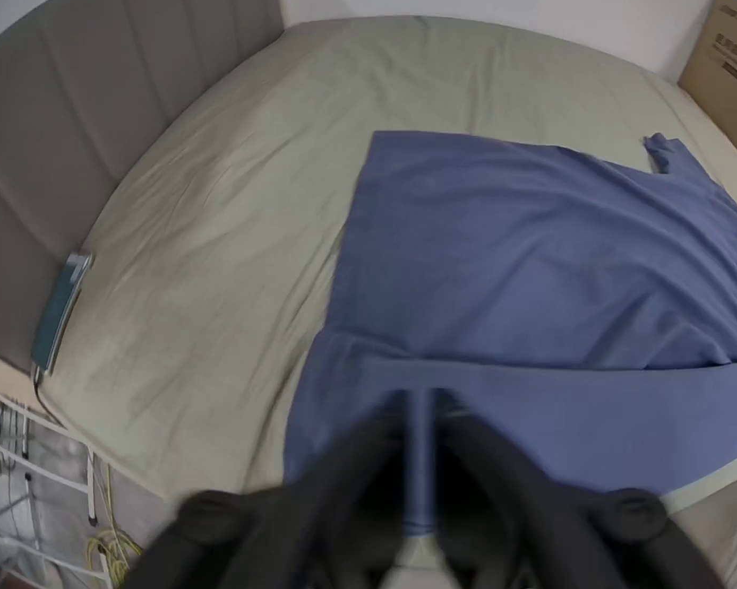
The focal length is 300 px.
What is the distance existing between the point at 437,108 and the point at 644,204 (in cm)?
30.0

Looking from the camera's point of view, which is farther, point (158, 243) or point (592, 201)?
point (158, 243)

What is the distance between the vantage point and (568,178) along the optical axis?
0.257 metres

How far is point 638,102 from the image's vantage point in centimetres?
38.3

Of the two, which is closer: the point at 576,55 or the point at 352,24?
the point at 576,55

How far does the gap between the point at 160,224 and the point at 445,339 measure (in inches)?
13.24

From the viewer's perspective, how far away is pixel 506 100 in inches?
14.30

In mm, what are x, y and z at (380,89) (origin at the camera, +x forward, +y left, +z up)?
(392, -8, 311)

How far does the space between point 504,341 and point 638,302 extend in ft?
0.430

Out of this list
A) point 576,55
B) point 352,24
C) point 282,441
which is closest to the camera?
point 282,441

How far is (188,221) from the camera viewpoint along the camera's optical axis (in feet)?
0.973

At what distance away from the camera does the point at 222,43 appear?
0.488 m

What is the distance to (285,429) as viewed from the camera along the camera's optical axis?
19.2cm

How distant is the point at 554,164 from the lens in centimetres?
26.7

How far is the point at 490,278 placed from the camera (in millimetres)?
216

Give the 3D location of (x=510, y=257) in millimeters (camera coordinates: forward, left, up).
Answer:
(221, -113, 29)

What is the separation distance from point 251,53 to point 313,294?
775mm

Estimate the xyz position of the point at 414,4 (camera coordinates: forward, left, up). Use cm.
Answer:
(63.7, -9.9, 89.6)

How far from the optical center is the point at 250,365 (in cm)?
21.7

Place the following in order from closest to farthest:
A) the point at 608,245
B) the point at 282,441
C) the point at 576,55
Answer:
the point at 282,441, the point at 608,245, the point at 576,55

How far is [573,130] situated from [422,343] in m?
0.392

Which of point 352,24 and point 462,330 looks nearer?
point 462,330

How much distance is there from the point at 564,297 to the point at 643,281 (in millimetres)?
90
